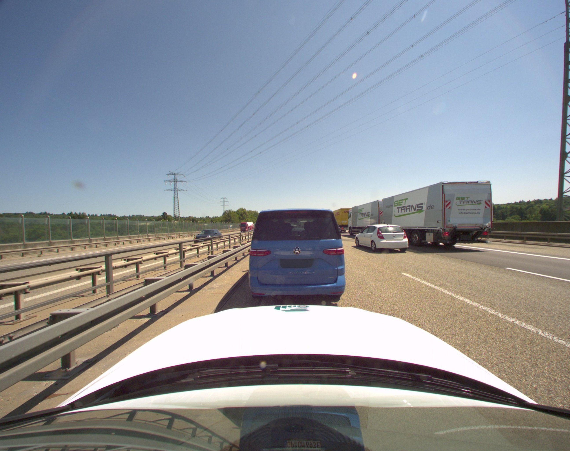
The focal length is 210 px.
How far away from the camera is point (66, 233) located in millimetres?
22817

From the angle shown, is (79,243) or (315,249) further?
(79,243)

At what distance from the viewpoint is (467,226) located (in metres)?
11.2

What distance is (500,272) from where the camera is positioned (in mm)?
6366

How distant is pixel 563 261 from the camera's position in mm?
7815

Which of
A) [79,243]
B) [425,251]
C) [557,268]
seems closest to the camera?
[557,268]

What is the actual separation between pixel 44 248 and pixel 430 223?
3120cm

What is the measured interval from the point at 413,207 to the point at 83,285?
1631cm

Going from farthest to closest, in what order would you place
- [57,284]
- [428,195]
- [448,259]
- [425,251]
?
[428,195] → [425,251] → [448,259] → [57,284]

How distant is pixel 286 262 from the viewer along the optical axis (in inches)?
153

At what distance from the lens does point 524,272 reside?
20.6ft

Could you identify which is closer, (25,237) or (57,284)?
(57,284)

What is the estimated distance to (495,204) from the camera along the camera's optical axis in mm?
10974

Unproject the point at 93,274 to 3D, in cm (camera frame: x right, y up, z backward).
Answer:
(-451, -115, -493)

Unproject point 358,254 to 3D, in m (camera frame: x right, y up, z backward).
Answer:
(3.48, -1.47, -10.73)

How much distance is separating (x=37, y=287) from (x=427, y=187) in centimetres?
1569

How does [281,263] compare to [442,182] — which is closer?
[281,263]

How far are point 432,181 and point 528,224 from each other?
9805 millimetres

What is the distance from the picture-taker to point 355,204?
2636 centimetres

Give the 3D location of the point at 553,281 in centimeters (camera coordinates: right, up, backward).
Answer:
(658, -140, -531)

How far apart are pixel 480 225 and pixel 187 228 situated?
50353mm

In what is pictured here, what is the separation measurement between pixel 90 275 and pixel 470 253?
1435 centimetres

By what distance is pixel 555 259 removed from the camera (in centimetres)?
813
